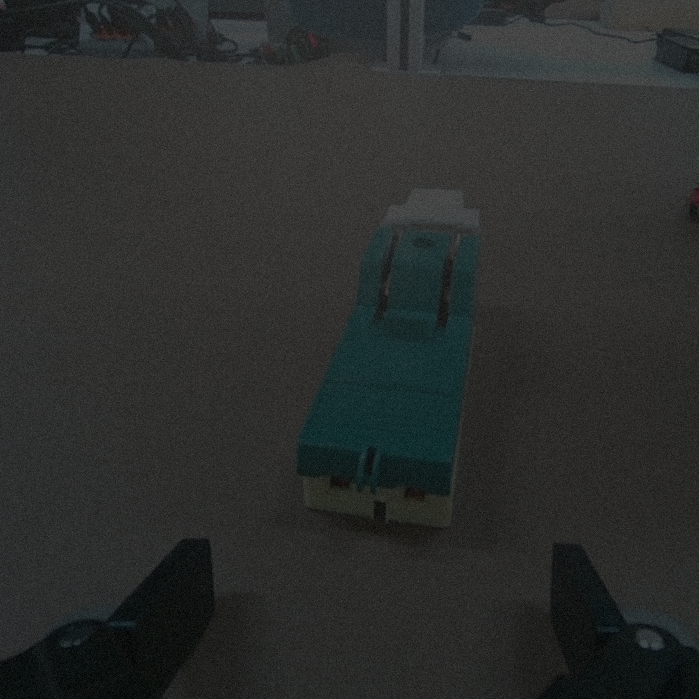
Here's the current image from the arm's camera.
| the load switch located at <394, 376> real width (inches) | 1.7 |
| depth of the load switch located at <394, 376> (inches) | 7.0 |
